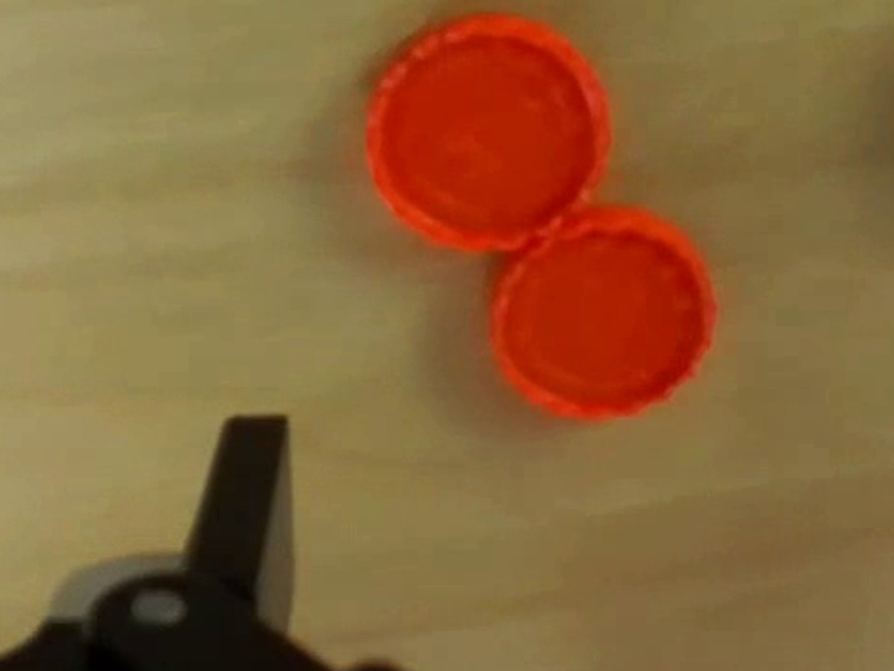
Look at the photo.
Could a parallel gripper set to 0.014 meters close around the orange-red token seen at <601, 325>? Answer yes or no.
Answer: no
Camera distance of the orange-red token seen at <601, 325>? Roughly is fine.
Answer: Its depth is about 20 centimeters.
